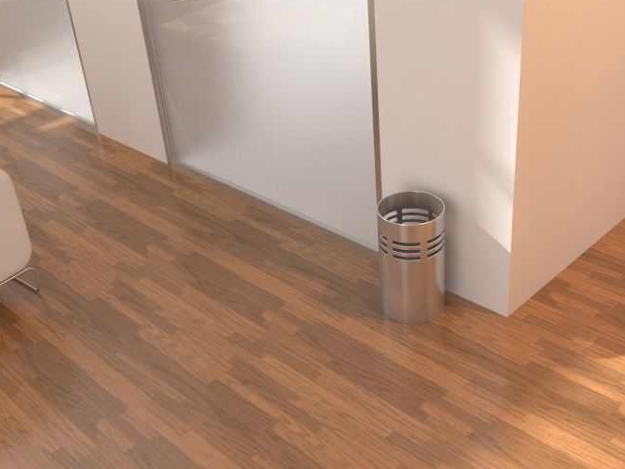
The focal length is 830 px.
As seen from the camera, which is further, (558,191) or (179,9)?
(179,9)

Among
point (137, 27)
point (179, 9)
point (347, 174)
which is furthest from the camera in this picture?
point (137, 27)

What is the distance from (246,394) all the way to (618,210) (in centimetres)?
183

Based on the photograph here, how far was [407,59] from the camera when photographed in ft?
9.90

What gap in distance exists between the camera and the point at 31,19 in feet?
16.5

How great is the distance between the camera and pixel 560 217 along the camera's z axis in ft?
10.8

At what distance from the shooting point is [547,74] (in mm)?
2844

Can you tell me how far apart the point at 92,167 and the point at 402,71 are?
221cm

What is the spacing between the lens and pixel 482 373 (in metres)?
2.99

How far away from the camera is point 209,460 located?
2.73m

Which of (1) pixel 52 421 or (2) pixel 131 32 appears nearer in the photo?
(1) pixel 52 421

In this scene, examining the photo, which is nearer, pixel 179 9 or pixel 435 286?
pixel 435 286

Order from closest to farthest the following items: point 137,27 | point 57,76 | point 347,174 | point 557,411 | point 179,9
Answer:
point 557,411
point 347,174
point 179,9
point 137,27
point 57,76

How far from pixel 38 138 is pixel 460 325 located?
301 cm

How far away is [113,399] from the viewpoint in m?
3.00

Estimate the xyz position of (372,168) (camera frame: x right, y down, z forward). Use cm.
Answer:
(24, -27, 343)

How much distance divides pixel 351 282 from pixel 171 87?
1491 mm

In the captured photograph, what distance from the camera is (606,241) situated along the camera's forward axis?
11.9 feet

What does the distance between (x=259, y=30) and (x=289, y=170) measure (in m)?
0.66

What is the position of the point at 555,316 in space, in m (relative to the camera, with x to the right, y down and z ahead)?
(0.92, 0.31, 3.23)

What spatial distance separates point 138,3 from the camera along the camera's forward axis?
409 centimetres

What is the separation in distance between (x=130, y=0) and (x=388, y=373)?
2.32 meters

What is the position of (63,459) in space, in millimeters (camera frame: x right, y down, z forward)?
(-841, 759, 2776)
